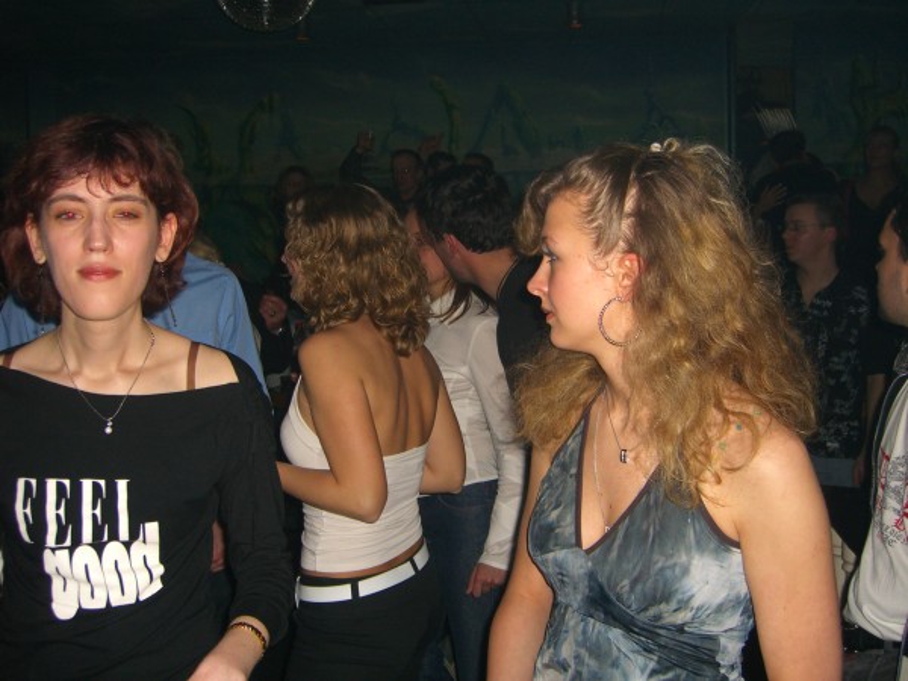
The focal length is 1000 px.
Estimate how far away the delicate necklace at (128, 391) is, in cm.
119.0
